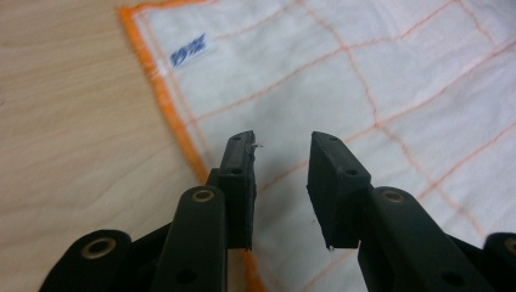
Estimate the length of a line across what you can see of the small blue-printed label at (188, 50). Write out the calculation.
Physical size ~ 2.5 cm
Endpoints: (170, 62), (205, 41)
Apparent size = sqrt((205 - 170)**2 + (62 - 41)**2) = 41 px
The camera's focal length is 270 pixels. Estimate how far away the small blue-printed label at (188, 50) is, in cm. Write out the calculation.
Distance from the camera = focal length * physical size / apparent size = 270 * 2.5 / 41 = 16.5 cm
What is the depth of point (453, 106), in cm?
14.9
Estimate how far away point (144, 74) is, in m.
0.146
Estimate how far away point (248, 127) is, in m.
0.137
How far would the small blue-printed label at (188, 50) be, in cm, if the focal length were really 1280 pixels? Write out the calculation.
Distance from the camera = focal length * physical size / apparent size = 1280 * 2.5 / 41 = 78.0 cm
